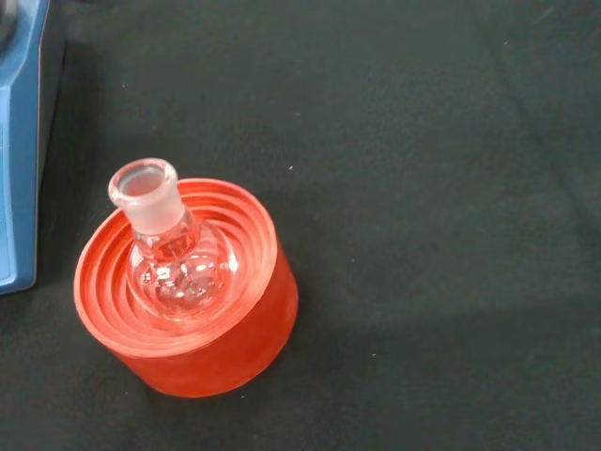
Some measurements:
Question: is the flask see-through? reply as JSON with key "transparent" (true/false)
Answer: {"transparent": true}

Question: The surface at (15, 206) to the flask at (174, 258), how far, in centimetres? Reply in plain English.
Answer: Around 12.4 centimetres.

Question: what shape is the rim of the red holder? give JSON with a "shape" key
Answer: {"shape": "circular"}

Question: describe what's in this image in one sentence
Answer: A clear glass round flask with a frosted neck sits in a red ringed holder on a black surface, with part of a blue device at the left edge.

